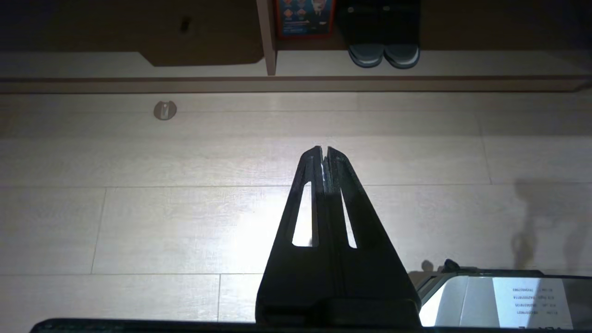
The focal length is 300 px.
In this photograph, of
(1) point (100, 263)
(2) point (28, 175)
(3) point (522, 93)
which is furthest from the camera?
(3) point (522, 93)

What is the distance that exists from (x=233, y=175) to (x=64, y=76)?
18.36 inches

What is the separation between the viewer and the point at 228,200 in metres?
0.705

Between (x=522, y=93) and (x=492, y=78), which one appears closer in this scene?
(x=492, y=78)

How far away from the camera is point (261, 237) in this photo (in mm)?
681

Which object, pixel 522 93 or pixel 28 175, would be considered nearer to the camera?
pixel 28 175

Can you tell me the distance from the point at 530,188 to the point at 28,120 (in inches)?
49.72

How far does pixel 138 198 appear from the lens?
0.703 m

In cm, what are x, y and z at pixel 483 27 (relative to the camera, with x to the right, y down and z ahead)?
(47.2, -35.7, 76.0)

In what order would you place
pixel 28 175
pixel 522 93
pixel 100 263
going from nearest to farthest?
pixel 100 263 → pixel 28 175 → pixel 522 93

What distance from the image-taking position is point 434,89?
0.775 meters

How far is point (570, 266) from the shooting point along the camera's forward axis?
0.673 meters

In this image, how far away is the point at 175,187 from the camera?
71.2cm

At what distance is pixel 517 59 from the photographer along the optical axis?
2.409 feet

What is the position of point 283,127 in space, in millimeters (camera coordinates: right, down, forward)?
(-35, -104, 759)

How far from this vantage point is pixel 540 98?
0.790 meters

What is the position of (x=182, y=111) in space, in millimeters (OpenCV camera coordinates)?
(-294, -146, 767)

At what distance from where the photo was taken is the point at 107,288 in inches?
25.49

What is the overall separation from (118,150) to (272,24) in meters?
0.479

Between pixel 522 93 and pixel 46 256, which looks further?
pixel 522 93

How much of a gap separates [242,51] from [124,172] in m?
0.410

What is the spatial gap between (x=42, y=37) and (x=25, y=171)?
33.3cm

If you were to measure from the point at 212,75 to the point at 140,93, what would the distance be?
21.8 cm
